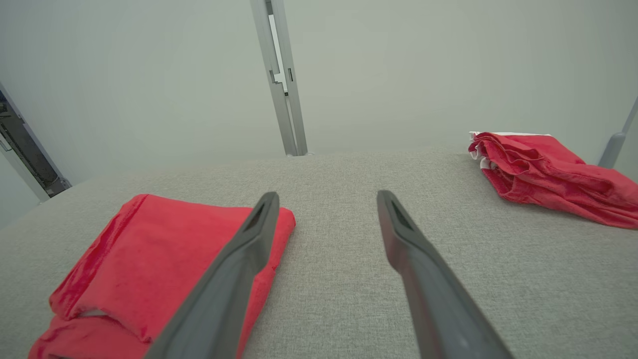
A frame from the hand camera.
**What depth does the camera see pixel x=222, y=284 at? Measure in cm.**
Approx. 6.6 cm

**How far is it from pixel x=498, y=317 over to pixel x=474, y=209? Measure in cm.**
Approx. 13.3 cm

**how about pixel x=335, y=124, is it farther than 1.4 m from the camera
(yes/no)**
No

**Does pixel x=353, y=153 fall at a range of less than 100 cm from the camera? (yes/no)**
Yes

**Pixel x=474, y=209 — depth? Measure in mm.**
Approx. 291 mm

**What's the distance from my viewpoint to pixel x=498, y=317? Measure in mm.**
Approx. 188 mm

